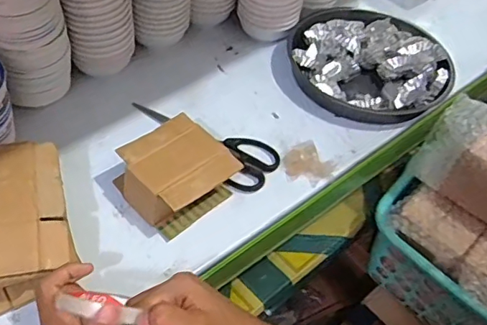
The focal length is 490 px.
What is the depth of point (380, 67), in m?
0.654
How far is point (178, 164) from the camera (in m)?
0.505
